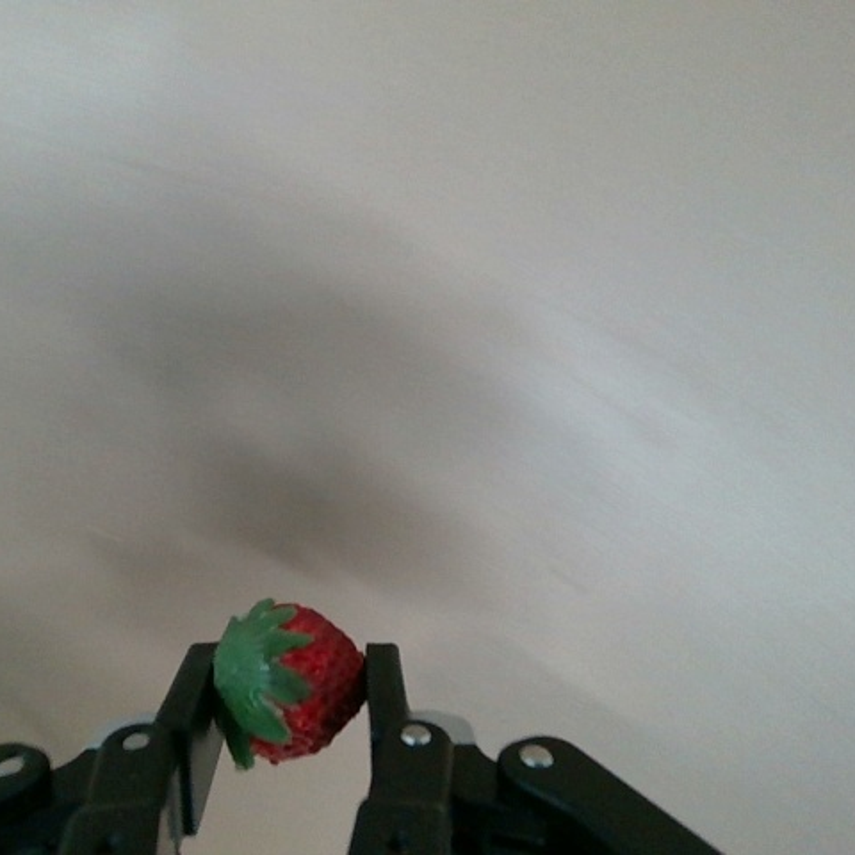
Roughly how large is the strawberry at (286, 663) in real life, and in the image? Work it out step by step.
Real span ~ 3.0 cm
Edges: (276, 605), (303, 754)
Span in the image = sqrt((303 - 276)**2 + (754 - 605)**2) = 151 px
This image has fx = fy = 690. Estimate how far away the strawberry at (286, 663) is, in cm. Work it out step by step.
Depth = focal length * real span / span in the image = 690 * 3.0 / 151 = 13.7 cm
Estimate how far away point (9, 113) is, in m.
0.23
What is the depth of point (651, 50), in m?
0.20
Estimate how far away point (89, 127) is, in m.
0.22
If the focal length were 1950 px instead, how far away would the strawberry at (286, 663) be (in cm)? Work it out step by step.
Depth = focal length * real span / span in the image = 1950 * 3.0 / 151 = 38.7 cm
